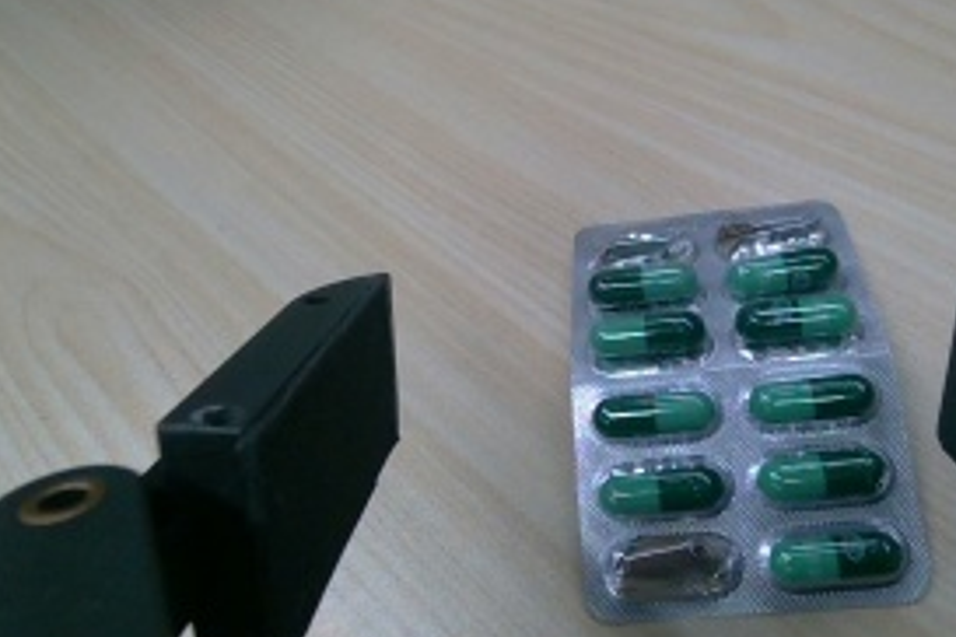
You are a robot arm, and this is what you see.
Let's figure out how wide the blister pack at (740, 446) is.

5.7 cm

